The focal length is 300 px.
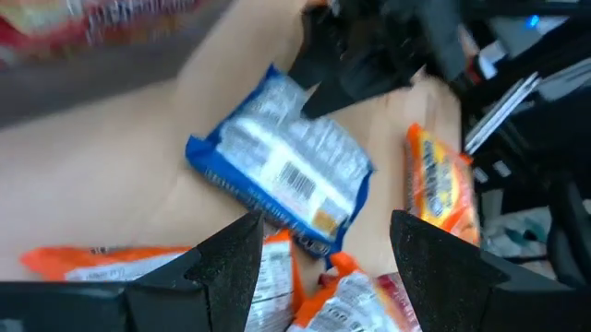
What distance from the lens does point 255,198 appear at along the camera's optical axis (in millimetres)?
208

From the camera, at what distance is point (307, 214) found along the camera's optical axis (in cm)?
22.1

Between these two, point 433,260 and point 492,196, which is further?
point 492,196

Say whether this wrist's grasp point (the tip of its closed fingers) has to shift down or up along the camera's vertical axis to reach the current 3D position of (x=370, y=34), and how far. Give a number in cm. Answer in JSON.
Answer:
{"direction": "up", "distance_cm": 10.8}

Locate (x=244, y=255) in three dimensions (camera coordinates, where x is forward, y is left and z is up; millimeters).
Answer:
(80, 15, -23)

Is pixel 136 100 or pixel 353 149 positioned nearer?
pixel 136 100

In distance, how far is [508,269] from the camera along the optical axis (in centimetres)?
6.3

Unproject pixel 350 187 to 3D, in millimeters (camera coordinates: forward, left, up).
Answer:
(249, -43, -16)

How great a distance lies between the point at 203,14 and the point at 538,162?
725 millimetres

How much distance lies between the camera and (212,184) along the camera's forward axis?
0.708 feet

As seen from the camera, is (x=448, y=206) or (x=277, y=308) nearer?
(x=277, y=308)

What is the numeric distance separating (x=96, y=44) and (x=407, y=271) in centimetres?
16.6

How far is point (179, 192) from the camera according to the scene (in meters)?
0.200

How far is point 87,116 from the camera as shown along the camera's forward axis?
182 mm

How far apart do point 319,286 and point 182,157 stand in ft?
0.470

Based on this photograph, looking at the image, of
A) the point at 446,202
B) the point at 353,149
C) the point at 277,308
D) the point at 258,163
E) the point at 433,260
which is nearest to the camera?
the point at 433,260

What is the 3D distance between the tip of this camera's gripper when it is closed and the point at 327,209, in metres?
0.123

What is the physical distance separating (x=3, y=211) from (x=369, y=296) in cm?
20.4

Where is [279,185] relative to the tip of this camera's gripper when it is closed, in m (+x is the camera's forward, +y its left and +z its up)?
(0.105, 0.024, 0.007)

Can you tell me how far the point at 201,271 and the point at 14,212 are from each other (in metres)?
0.148

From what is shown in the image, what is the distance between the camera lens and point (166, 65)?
0.703 feet

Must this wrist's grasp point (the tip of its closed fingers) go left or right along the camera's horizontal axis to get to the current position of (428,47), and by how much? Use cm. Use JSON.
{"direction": "right", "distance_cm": 6.8}

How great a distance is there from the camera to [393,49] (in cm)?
19.6

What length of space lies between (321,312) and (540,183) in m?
0.674

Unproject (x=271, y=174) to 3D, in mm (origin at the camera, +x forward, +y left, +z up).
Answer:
(213, 19, -4)

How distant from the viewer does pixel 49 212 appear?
0.510 ft

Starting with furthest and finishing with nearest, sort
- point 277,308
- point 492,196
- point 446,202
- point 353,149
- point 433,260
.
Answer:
point 492,196 → point 446,202 → point 353,149 → point 277,308 → point 433,260
